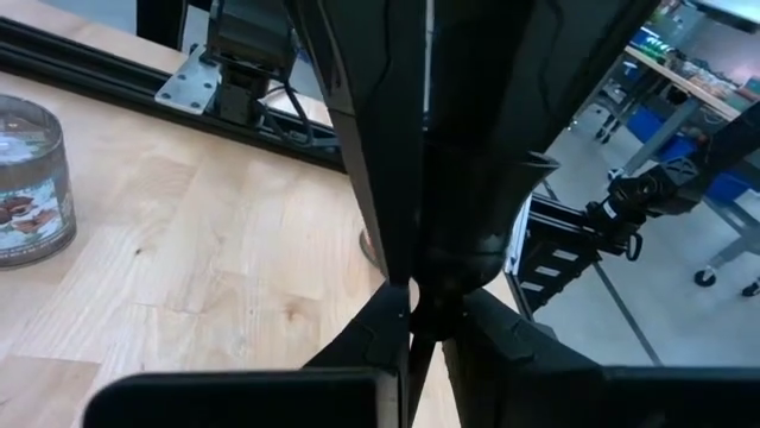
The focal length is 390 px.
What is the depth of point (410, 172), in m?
0.07
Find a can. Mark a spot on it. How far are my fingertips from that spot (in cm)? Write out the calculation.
Where the fingertips would meet: at (418, 285), depth ~ 11.0 cm
Can: at (38, 219), depth ~ 24.9 cm
Forward = object depth - fingertip depth = 24.9 - 11.0 = 13.9 cm
Right of the fingertips ~ -23.6 cm
Down from the fingertips ~ -1.8 cm
Distance = sqrt(forward**2 + right**2 + down**2) = sqrt(13.9**2 + (-23.6)**2 + (-1.8)**2) = 27.4 cm
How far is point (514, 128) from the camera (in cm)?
6.7
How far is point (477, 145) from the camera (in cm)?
7.0
